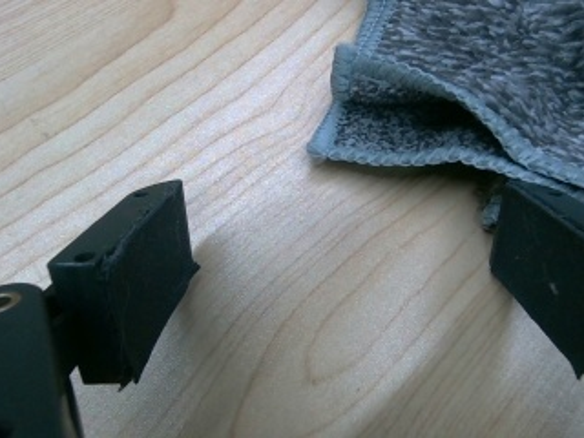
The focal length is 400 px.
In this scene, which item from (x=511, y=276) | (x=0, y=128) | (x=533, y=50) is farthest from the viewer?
(x=0, y=128)

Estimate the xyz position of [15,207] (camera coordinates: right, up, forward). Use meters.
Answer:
(-0.082, 0.004, 0.122)

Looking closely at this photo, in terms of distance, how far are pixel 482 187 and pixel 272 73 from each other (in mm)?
79

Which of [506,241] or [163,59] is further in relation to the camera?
[163,59]

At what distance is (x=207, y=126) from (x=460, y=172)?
8.1 cm

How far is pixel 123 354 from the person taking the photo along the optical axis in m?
0.07

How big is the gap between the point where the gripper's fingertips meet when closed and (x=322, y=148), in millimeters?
18

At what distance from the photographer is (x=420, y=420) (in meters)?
0.10

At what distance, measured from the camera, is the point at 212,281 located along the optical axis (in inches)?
4.48

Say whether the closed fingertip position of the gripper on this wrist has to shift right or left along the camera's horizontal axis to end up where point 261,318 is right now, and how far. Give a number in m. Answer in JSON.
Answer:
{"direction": "left", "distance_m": 0.020}

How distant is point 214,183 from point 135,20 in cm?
7.4

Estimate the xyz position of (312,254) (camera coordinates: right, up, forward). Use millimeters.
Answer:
(6, -10, 116)

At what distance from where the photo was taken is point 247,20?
0.15 meters

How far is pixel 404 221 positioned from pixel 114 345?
0.274ft

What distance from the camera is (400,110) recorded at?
109 mm

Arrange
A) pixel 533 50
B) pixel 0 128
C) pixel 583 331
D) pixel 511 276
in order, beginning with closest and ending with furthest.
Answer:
pixel 583 331 → pixel 511 276 → pixel 533 50 → pixel 0 128

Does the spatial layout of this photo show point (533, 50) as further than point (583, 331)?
Yes

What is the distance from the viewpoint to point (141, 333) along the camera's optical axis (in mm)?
78

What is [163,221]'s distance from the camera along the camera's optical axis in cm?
8.7

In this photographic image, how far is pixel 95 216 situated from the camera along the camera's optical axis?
121 millimetres

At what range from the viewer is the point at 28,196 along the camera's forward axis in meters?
0.12

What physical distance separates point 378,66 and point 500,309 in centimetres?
7.5

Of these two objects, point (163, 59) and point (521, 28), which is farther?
point (163, 59)

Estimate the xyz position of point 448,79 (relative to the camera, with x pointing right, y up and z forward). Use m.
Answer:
(0.042, 0.037, 0.103)

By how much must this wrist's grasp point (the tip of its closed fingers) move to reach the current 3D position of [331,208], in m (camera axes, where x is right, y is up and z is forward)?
(0.000, -0.002, 0.014)

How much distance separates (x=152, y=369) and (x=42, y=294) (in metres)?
0.04

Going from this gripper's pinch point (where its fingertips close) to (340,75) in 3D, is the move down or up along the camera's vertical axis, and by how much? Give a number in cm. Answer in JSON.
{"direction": "up", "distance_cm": 3.3}
